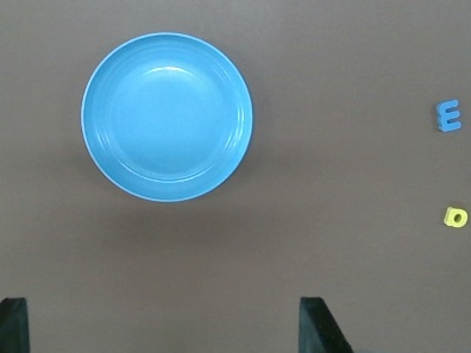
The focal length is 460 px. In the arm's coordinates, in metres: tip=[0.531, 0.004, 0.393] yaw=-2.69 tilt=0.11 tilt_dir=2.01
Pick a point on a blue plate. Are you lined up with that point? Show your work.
Blue plate: pixel (165, 133)
Where the gripper would land: (185, 119)
Gap right in the image ~ -0.024 m
Gap up in the image ~ -0.016 m
Image right, in the arm's axes = (cos(yaw), sin(yaw)) = (cos(-2.69), sin(-2.69)) = (-0.900, -0.436)
Image up, in the arm's axes = (-sin(yaw), cos(yaw)) = (0.436, -0.900)
Move = gap right * image right + gap up * image up = -0.024 * (-0.900, -0.436) + (-0.016) * (0.436, -0.900) = (0.015, 0.025) m
New position = tip + move = (0.531, 0.004) + (0.015, 0.025) = (0.546, 0.029) m
Distance to move = sqrt(0.015**2 + 0.025**2) = 0.029 m
Lined up (within 0.02 m)? 0.029 >= 0.02, so no
